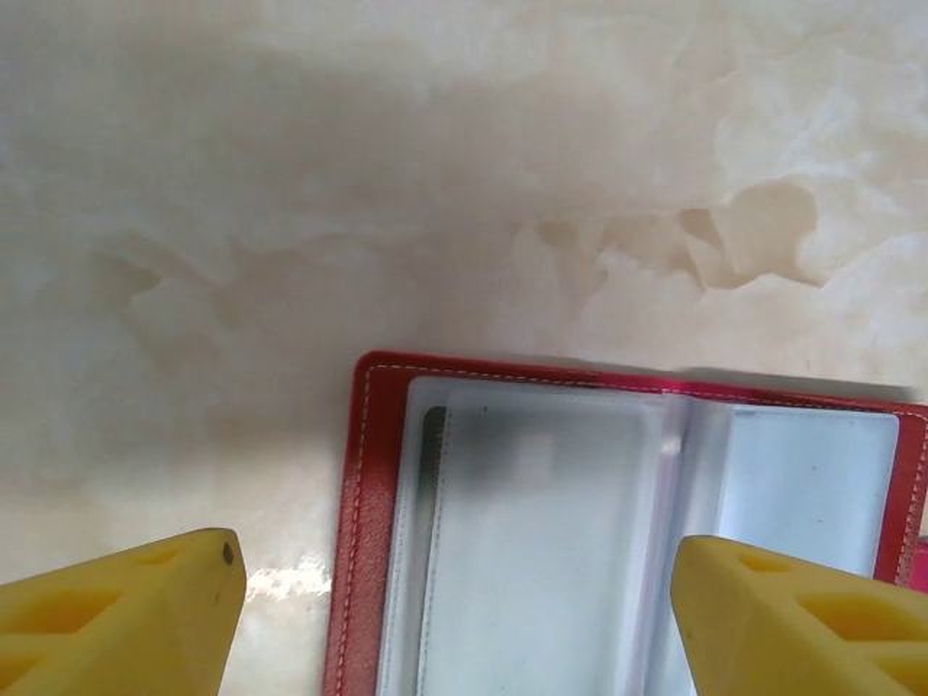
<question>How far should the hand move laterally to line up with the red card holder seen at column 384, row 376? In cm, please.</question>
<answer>1.7 cm left.</answer>
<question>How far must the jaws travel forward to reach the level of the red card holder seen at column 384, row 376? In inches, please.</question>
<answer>1.8 in.</answer>
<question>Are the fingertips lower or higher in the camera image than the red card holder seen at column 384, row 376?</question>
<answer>Lower.</answer>
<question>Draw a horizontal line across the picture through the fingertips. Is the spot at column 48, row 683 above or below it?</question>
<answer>Below.</answer>
